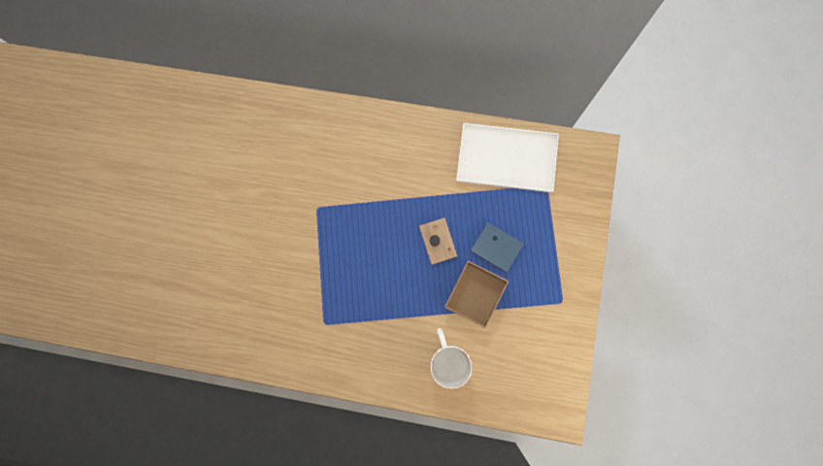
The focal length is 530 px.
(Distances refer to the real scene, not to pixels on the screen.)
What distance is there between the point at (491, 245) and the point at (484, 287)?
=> 3.4 in
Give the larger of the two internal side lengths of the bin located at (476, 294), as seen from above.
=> 3.8 in
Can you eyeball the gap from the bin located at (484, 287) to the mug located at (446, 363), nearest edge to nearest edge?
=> 1.6 in
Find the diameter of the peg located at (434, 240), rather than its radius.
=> 0.9 in
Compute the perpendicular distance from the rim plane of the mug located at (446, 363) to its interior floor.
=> 2.9 in
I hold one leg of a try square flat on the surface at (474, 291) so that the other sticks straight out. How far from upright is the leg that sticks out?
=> 0 deg
